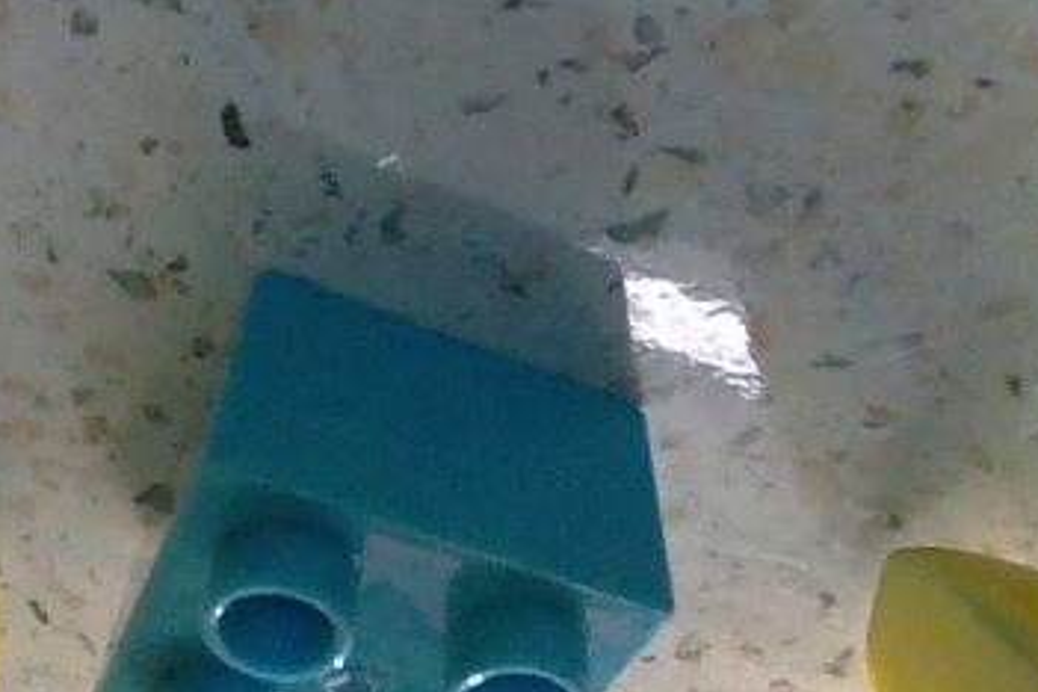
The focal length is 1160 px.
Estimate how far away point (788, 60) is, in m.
0.073
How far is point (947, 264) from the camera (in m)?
0.080
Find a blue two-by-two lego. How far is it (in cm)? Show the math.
Pixel: (400, 569)
Endpoints: (178, 511), (613, 679)
Size in pixels = √((613 - 178)² + (679 - 511)²) = 466 px
Actual size ≈ 3.1 cm
Distance = focal length · actual size / size in pixels = 1160 · 3.1 / 466 = 7.7 cm
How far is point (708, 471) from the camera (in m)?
0.092
